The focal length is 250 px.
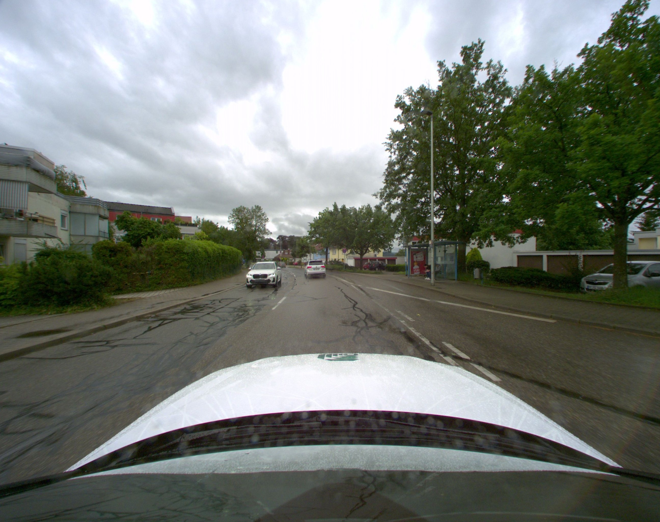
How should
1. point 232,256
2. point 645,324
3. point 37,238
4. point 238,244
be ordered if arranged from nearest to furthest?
1. point 645,324
2. point 37,238
3. point 232,256
4. point 238,244

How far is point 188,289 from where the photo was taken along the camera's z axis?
14213 mm

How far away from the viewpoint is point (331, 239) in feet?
119

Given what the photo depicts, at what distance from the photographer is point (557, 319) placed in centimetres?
581

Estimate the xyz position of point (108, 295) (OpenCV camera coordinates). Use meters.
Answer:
(-8.21, 1.29, 8.97)

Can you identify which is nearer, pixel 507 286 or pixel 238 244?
pixel 507 286

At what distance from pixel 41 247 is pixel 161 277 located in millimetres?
10136

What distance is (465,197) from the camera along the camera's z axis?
1585 cm

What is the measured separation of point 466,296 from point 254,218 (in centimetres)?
4505

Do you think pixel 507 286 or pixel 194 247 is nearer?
pixel 507 286

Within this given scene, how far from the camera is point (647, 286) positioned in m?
7.88

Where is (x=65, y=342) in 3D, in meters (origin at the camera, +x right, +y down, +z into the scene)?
(-5.60, 1.71, 5.13)

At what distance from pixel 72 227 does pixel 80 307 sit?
20429 mm

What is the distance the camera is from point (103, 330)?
603 cm

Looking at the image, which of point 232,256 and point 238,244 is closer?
point 232,256

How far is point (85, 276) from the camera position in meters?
8.06

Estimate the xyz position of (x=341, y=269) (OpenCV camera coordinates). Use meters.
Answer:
(0.94, 1.35, 33.00)

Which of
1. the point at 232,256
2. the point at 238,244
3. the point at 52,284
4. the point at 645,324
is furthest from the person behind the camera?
the point at 238,244

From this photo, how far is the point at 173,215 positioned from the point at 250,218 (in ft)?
42.2

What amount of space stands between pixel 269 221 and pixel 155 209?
19556mm

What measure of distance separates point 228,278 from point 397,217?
15911mm

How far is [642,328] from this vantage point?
4.76 meters

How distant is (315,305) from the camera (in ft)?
28.0
